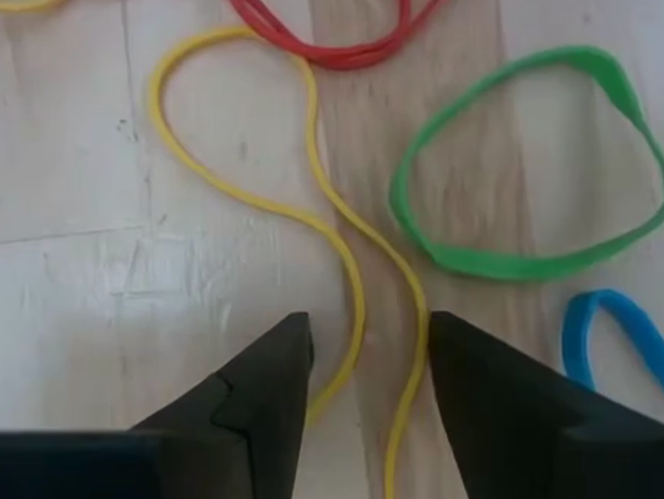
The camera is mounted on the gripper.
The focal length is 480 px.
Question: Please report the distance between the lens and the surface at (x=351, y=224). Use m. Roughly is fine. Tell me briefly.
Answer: Relative to the camera, the surface at (x=351, y=224) sits at a depth of 0.10m.

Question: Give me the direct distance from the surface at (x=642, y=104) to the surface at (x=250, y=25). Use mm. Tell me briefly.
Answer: The Euclidean distance from the surface at (x=642, y=104) to the surface at (x=250, y=25) measures 86mm.

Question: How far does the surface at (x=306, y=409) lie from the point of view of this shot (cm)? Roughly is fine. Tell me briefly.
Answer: The surface at (x=306, y=409) is at a depth of 10cm.

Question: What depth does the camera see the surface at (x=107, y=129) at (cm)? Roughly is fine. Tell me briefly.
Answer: The distance from the camera to the surface at (x=107, y=129) is 10cm.

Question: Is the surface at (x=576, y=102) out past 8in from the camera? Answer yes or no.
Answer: no

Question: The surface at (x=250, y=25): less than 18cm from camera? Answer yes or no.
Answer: yes

